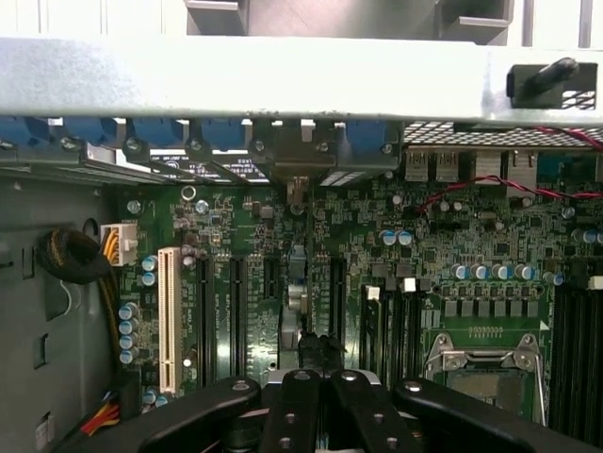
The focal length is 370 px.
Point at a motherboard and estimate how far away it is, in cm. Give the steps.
Pixel: (436, 292)
Opposite edges: (120, 287), (554, 300)
Size in the image = √((554 - 120)² + (300 - 287)²) = 434 px
True size ≈ 27.5 cm
Distance = focal length · true size / size in the image = 370 · 27.5 / 434 = 23.4 cm
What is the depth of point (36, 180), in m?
0.17
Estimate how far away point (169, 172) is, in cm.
15.8
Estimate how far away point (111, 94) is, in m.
0.08
